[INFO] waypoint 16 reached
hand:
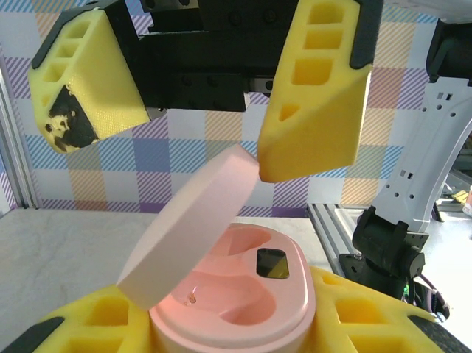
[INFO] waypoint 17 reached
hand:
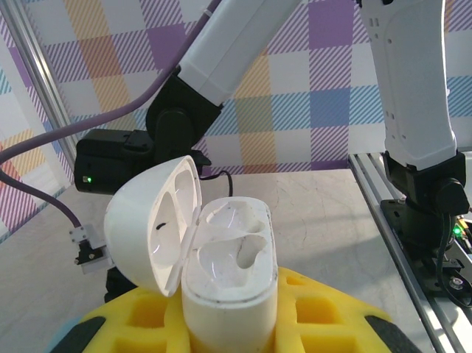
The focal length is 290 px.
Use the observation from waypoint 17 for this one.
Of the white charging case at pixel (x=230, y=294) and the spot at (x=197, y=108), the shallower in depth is the white charging case at pixel (x=230, y=294).
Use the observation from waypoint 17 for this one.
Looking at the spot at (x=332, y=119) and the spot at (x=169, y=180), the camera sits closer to the spot at (x=169, y=180).
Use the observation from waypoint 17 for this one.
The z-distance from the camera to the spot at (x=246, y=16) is 24.3 centimetres.
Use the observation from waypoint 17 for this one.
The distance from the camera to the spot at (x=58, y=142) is 78.0 centimetres.
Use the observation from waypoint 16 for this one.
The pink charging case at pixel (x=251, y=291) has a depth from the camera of 7.0 centimetres.
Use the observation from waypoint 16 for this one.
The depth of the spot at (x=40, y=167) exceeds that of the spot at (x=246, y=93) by 58.0 centimetres.
